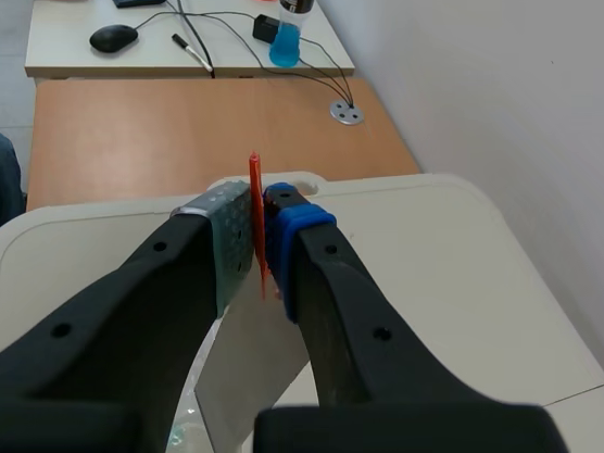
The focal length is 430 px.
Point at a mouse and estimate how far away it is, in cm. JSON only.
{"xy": [114, 37], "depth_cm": 85.5}
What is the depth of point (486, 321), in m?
0.42
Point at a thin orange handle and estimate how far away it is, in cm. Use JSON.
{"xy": [255, 210], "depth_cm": 12.5}
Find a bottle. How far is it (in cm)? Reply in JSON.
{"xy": [290, 13], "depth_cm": 88.2}
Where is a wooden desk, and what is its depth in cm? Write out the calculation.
Position in the image: (162, 137)
Edges: (31, 145), (387, 112)
Span in the image = √((387 − 31)² + (145 − 112)²) = 358 px
Physical span ≈ 69.1 cm
Depth = focal length × physical span ÷ span in the image = 430 × 69.1 ÷ 358 = 83.0 cm
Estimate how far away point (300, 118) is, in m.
0.88
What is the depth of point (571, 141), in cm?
55.9
